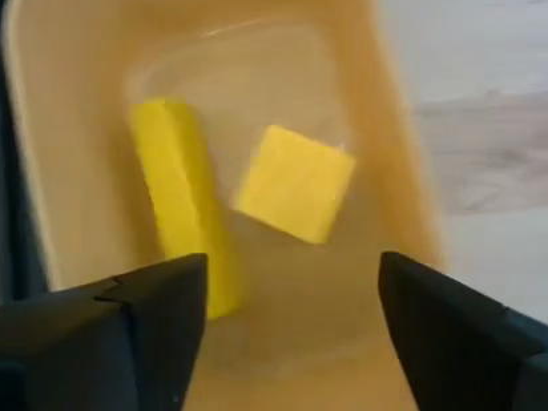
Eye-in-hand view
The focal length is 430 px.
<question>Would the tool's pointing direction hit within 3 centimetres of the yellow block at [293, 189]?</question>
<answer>yes</answer>
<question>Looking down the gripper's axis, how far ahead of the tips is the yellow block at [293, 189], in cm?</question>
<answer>about 2.8 centimetres</answer>
